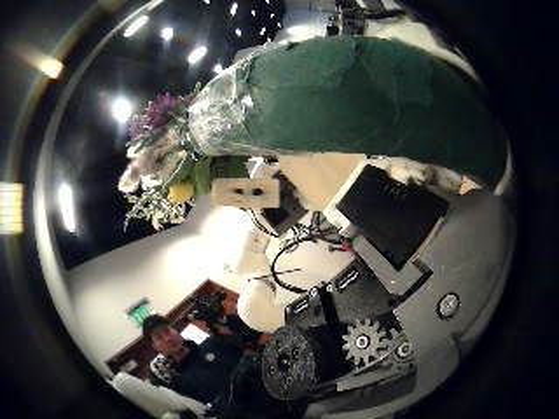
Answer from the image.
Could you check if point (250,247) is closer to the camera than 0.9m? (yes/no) Yes.
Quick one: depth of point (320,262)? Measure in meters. About 1.88m.
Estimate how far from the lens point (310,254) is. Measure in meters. About 1.98m.
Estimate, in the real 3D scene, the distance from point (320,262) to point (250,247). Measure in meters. About 1.84m.
